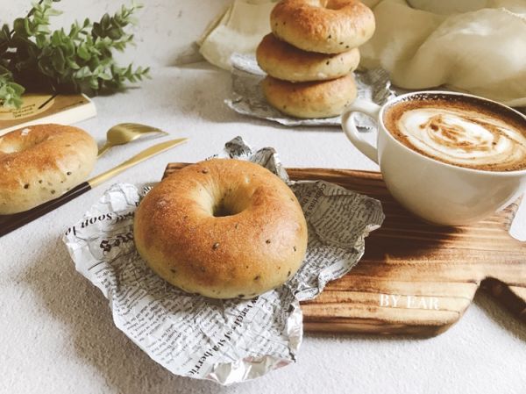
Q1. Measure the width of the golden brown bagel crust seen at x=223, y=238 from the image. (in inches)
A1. Around 3.9 inches, I'd say.

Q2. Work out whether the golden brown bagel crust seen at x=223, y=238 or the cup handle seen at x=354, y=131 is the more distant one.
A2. The cup handle, I'd say.

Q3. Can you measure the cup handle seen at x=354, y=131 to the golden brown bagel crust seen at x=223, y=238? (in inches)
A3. They're about 5.5 inches apart.

